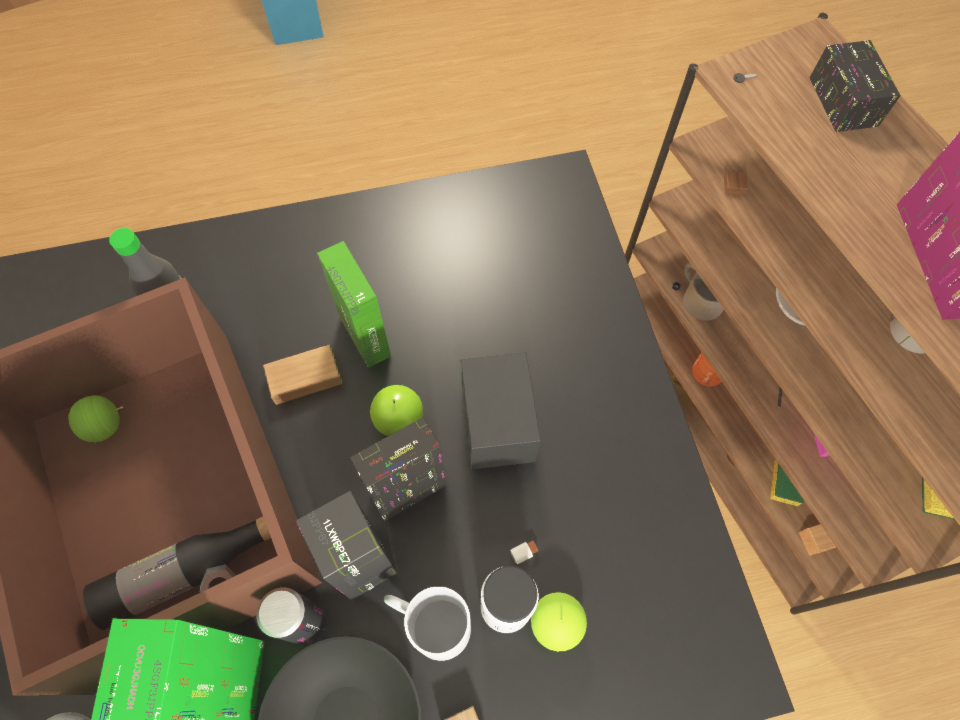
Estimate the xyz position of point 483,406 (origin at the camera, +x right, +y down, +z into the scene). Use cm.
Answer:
(0.5, 6.1, 95.2)

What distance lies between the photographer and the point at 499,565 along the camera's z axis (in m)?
0.960

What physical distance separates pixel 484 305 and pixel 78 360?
1.863 feet

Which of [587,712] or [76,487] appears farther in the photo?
[76,487]

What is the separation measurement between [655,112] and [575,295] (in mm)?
1442

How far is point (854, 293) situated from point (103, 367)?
117.7 cm

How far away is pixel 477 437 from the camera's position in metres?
0.934

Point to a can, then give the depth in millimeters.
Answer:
(290, 616), 805 millimeters

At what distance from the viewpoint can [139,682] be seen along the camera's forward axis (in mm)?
628

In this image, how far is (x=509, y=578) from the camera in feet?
2.713

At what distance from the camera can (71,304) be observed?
3.669ft

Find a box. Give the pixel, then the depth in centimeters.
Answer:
(401, 468), 83.3 centimeters

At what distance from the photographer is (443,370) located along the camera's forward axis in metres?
1.076

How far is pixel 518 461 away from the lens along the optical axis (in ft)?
3.299

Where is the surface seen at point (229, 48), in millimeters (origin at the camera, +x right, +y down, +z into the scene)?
(-836, -1040, 2432)

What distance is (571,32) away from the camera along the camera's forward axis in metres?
2.473

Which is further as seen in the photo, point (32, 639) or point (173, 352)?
point (173, 352)

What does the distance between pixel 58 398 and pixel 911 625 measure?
181.2cm

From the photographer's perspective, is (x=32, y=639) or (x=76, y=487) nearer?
(x=32, y=639)
